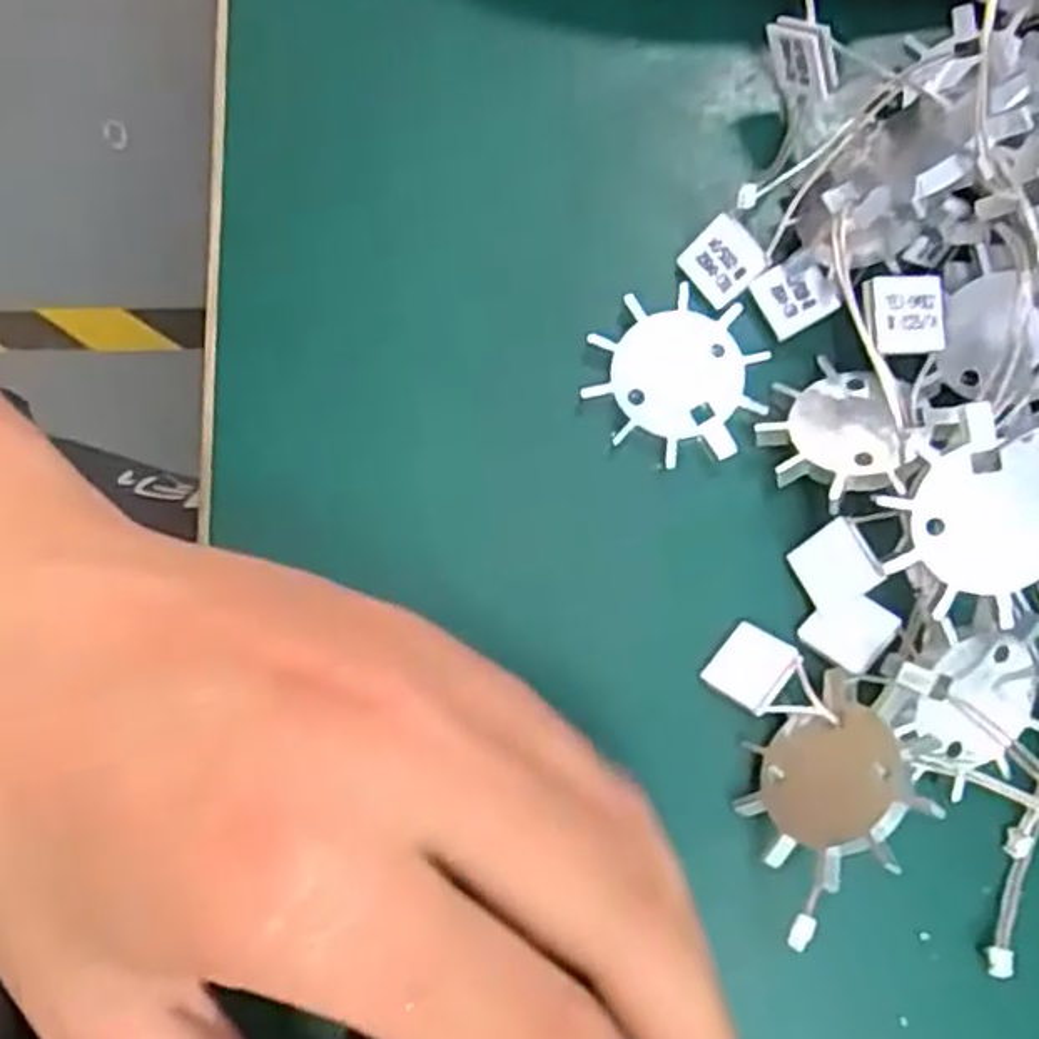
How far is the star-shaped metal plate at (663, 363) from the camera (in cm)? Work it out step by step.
Opposite edges: (581, 399), (753, 399)
Physical size ≈ 3.8 cm
Size in pixels = 753 - 581 = 172 px
Focal length ≈ 1030 px
Depth = focal length × physical size / size in pixels = 1030 × 3.8 / 172 = 22.8 cm
